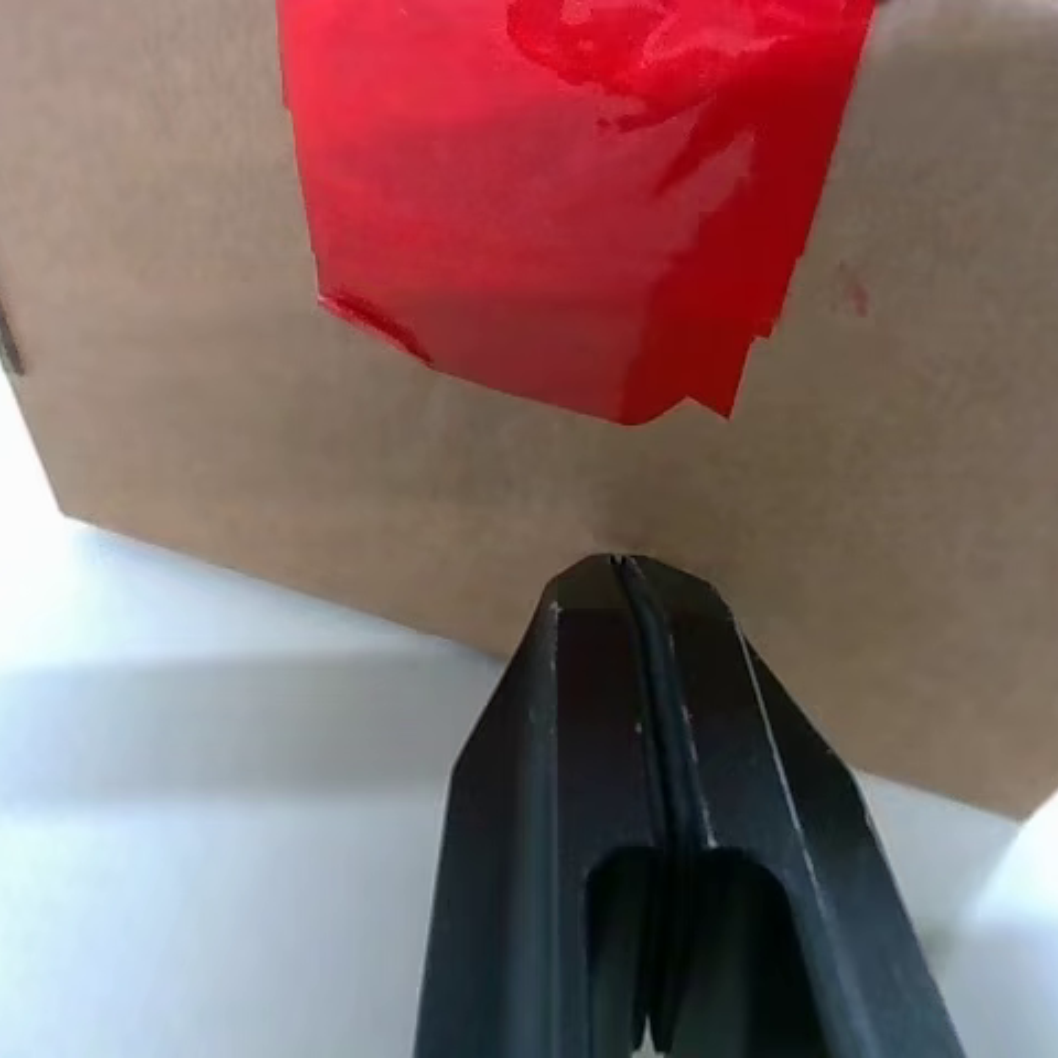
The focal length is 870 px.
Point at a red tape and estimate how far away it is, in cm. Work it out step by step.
Pixel: (560, 192)
Edges: (307, 211), (814, 211)
Span in the image = 814 - 307 = 507 px
True span ≈ 4.3 cm
Depth = focal length * true span / span in the image = 870 * 4.3 / 507 = 7.4 cm
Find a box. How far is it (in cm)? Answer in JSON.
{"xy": [970, 505], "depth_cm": 7.7}
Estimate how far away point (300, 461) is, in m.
0.098
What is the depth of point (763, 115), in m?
0.061
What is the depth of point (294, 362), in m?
0.089
